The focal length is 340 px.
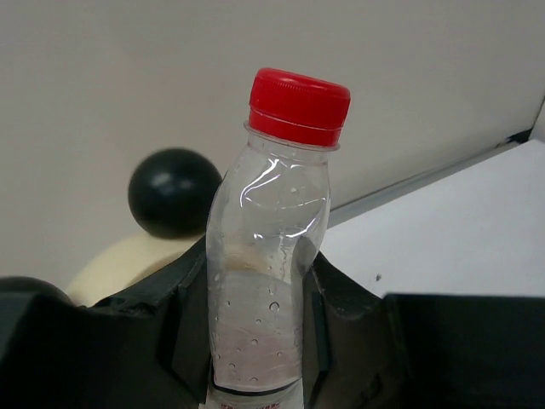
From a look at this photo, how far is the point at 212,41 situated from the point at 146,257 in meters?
0.332

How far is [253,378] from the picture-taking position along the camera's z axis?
0.115 metres

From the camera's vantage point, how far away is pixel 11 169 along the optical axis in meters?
0.451

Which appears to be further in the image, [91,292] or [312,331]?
[91,292]

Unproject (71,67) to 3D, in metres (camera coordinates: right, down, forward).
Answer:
(-0.245, -0.171, 0.404)

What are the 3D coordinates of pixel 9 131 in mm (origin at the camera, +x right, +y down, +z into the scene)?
(-335, -97, 422)

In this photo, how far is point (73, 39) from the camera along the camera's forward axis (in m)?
0.386

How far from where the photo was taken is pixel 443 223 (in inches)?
25.10

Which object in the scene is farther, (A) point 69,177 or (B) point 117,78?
(A) point 69,177

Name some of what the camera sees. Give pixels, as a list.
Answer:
- clear plastic bottle [269,247]

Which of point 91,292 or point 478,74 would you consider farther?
point 478,74

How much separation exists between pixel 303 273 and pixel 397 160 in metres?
0.658

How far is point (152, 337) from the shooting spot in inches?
2.60

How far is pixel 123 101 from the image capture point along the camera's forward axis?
0.448 metres

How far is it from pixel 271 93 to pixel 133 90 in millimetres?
413

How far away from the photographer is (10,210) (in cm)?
48.5

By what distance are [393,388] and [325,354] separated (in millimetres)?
34

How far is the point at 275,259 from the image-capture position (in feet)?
0.351
